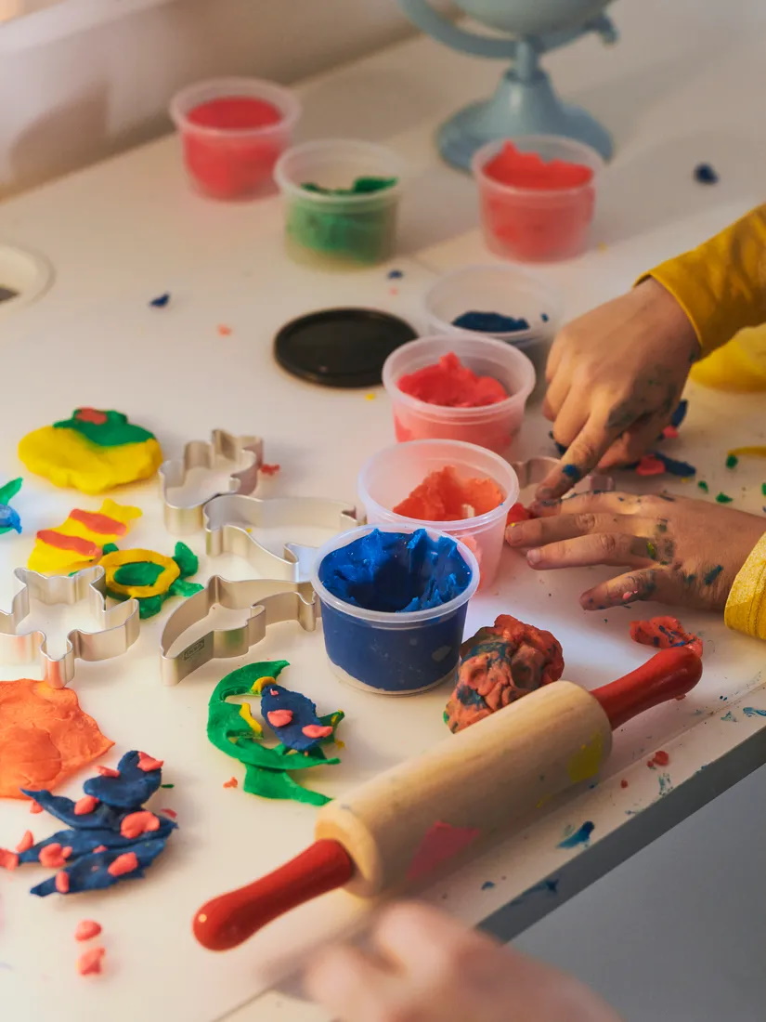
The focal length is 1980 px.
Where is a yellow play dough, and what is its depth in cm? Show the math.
Pixel: (87, 460)
Endpoints: (19, 452), (159, 467)
Size in pixels = √((159 - 19)² + (467 - 452)²) = 141 px
True size ≈ 6.9 cm
Distance from the camera = focal length · true size / size in pixels = 1980 · 6.9 / 141 = 96.9 cm
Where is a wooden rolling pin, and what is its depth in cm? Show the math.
Pixel: (450, 794)
Endpoints: (197, 937), (695, 660)
Size in pixels = √((695 - 197)² + (937 - 660)²) = 570 px
True size ≈ 22.0 cm
Distance from the camera = focal length · true size / size in pixels = 1980 · 22.0 / 570 = 76.4 cm
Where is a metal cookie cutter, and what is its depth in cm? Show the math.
Pixel: (266, 517)
Endpoints: (205, 530), (358, 522)
Size in pixels = √((358 - 205)² + (530 - 522)²) = 153 px
True size ≈ 7.3 cm
Distance from the camera = focal length · true size / size in pixels = 1980 · 7.3 / 153 = 94.5 cm
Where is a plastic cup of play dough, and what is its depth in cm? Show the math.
Pixel: (389, 632)
Endpoints: (314, 586), (457, 661)
Size in pixels = √((457 - 314)² + (661 - 586)²) = 161 px
True size ≈ 6.9 cm
Distance from the camera = focal length · true size / size in pixels = 1980 · 6.9 / 161 = 84.9 cm
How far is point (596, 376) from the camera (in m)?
0.976
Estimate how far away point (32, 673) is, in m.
0.858
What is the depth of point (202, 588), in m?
0.903
